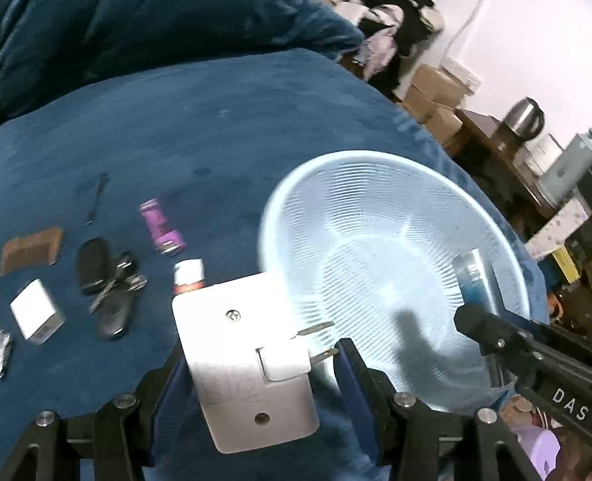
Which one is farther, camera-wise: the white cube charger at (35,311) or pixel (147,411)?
The white cube charger at (35,311).

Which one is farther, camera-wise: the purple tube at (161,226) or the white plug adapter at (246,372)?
The purple tube.

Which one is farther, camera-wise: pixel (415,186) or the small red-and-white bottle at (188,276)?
Pixel (415,186).

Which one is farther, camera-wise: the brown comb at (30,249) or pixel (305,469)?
The brown comb at (30,249).

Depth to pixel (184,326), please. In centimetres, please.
Approximately 9.3 cm.

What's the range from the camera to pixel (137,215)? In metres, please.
Approximately 0.291 m.

